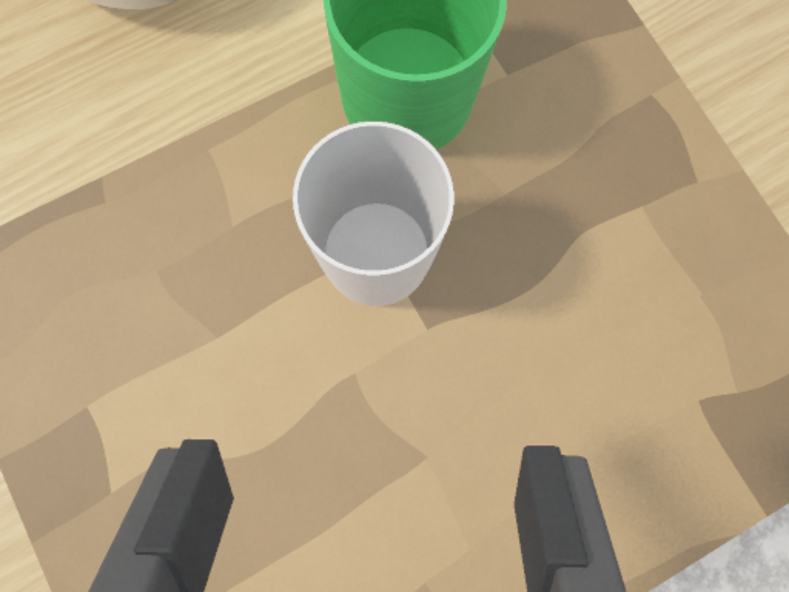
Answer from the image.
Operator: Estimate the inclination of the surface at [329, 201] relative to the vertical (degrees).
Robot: Approx. 2°.
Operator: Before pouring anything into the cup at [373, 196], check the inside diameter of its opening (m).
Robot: Approx. 0.056 m.
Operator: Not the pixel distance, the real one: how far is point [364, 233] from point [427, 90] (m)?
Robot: Approx. 0.084 m.
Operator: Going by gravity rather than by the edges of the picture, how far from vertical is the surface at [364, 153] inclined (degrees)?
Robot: Approx. 1°.
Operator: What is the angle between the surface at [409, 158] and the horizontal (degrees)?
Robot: Approx. 89°.
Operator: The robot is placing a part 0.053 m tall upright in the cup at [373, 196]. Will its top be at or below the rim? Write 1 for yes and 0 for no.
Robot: 1
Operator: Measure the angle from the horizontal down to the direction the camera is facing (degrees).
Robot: Approx. 80°.
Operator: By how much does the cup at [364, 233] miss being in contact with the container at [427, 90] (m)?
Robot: Approx. 0.024 m.
